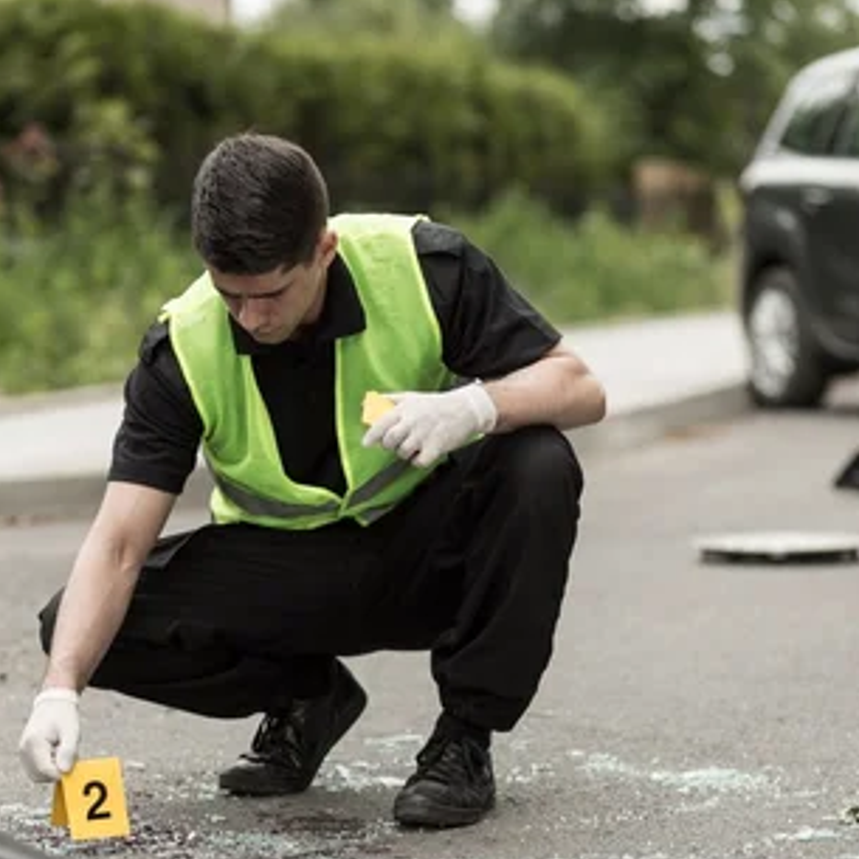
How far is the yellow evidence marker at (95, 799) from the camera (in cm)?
550.0
